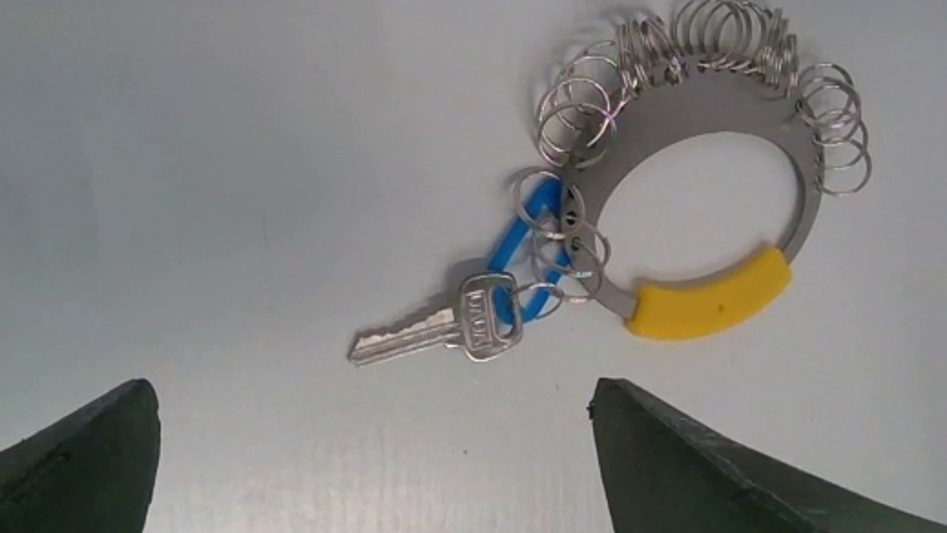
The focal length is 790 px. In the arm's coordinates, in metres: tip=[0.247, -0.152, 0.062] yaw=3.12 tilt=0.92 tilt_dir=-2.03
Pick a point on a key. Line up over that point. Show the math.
Key: at (468, 327)
Spot straight below the gripper: (269, 361)
Offset right in the picture: about 0.060 m
Offset up in the picture: about 0.005 m
Picture right, in the arm's axes = (cos(yaw), sin(yaw)) = (cos(3.12), sin(3.12)) = (-1.000, 0.022)
Picture up, in the arm's axes = (-sin(yaw), cos(yaw)) = (-0.022, -1.000)
Move = offset right * picture right + offset up * picture up = 0.060 * (-1.000, 0.022) + 0.005 * (-0.022, -1.000) = (-0.060, -0.004) m
Goal = tip + move = (0.247, -0.152) + (-0.060, -0.004) = (0.187, -0.156) m
Length of the move = sqrt((-0.060)^2 + (-0.004)^2) = 0.060 m
Lined up before moving (within 0.02 m)? 0.060 >= 0.02, so no
